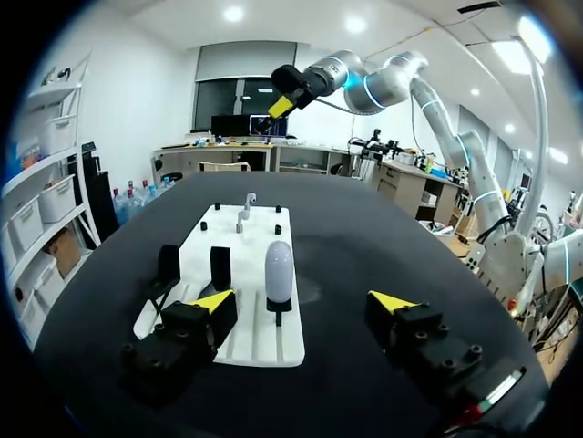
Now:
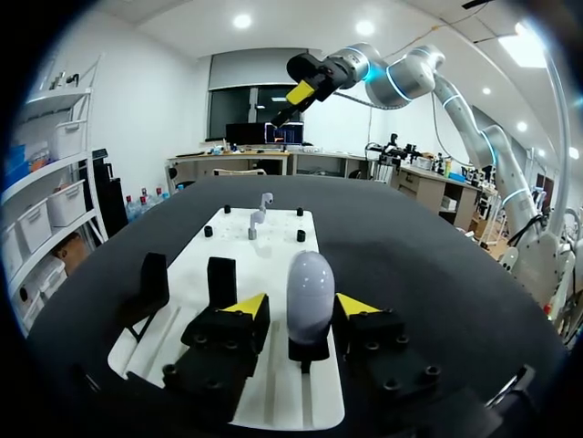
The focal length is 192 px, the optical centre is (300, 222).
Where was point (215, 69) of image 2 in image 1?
[203, 60]
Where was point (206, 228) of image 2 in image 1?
[202, 223]
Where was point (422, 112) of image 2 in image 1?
[405, 111]
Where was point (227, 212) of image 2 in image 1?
[217, 209]
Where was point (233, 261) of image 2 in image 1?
[228, 249]
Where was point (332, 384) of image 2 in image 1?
[297, 334]
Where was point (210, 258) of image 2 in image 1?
[212, 247]
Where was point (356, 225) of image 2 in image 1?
[326, 221]
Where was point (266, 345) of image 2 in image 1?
[252, 307]
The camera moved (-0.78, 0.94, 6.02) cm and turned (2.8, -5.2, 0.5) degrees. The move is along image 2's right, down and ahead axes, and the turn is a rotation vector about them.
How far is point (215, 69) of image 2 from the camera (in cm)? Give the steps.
In image 1: (203, 60)
Lens distortion: too large to triangulate
Estimated depth ≈ 216.2 cm
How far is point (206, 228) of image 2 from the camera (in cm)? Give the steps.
In image 1: (202, 223)
Lens distortion: too large to triangulate
Estimated depth ≈ 23.0 cm
